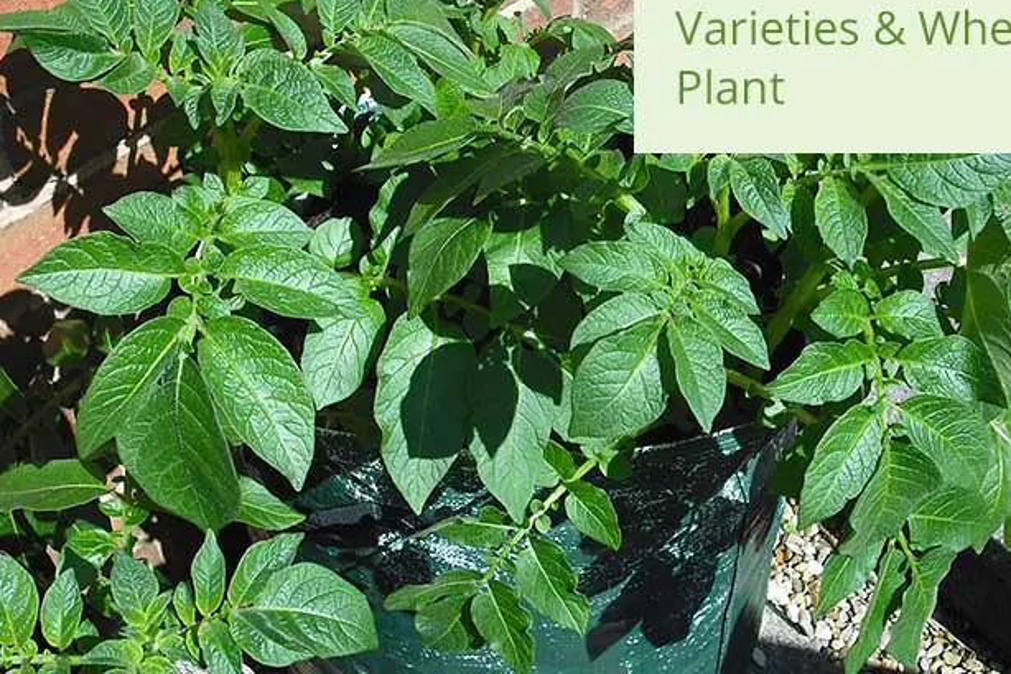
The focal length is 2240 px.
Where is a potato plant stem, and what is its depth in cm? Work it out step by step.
Pixel: (796, 302)
Endpoints: (768, 348), (825, 259)
Apparent size = sqrt((825 - 768)^2 + (348 - 259)^2) = 106 px
Actual size ≈ 6.9 cm
Depth = focal length * actual size / apparent size = 2240 * 6.9 / 106 = 145.8 cm
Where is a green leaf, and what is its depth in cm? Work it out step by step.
Pixel: (422, 404)
Endpoints: (417, 511), (425, 322)
Apparent size = sqrt((425 - 417)^2 + (511 - 322)^2) = 189 px
Actual size ≈ 11.4 cm
Depth = focal length * actual size / apparent size = 2240 * 11.4 / 189 = 135.1 cm
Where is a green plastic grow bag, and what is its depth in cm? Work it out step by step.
Pixel: (628, 589)
Endpoints: (305, 556), (769, 559)
Apparent size = sqrt((769 - 305)^2 + (559 - 556)^2) = 464 px
Actual size ≈ 31.5 cm
Depth = focal length * actual size / apparent size = 2240 * 31.5 / 464 = 152.1 cm
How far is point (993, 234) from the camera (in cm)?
135.9
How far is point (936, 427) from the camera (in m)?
1.31
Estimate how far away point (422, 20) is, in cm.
138.4
